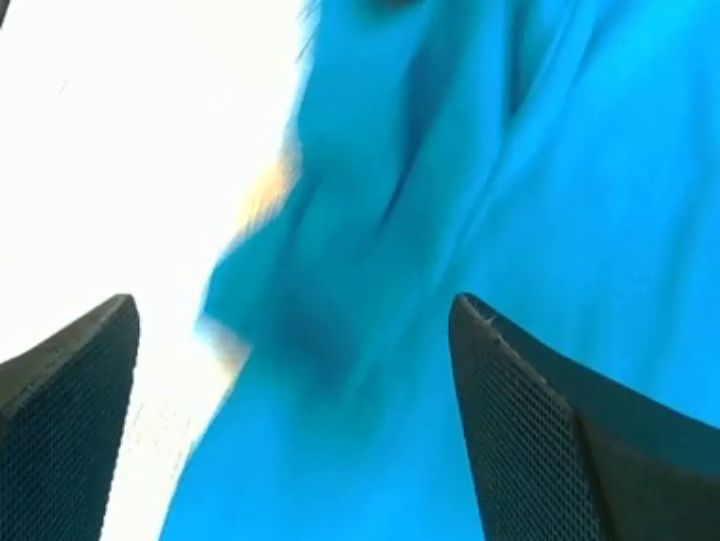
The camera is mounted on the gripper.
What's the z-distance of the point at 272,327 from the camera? 215 millimetres.
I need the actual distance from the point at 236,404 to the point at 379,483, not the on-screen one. 47 millimetres.
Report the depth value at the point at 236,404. 218 millimetres.
